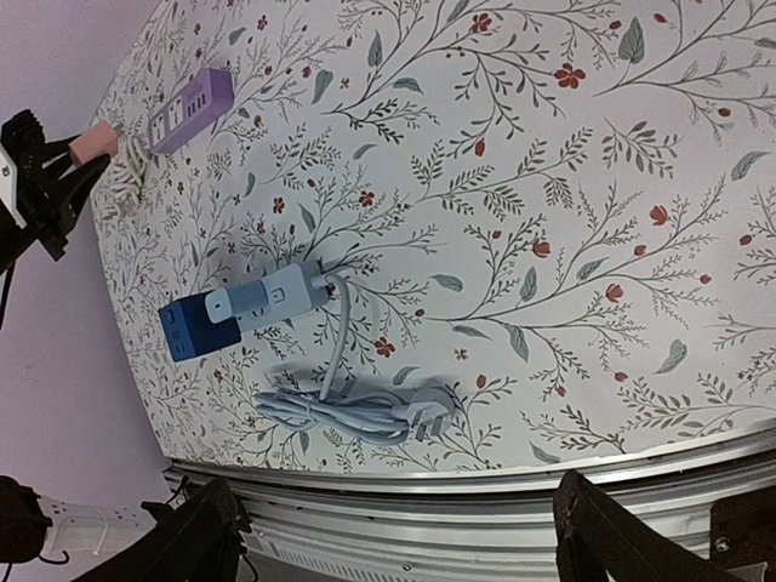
The purple power strip located at [206, 97] on the left side of the tool?
Answer:
yes
quick check: the blue socket block located at [192, 336] left or right of the tool tip
Use a full sentence.
Answer:
The blue socket block located at [192, 336] is positioned to the gripper's left.
Looking at this frame, should the TCP go left to align with the pink plug located at [101, 140]?
Answer:
yes
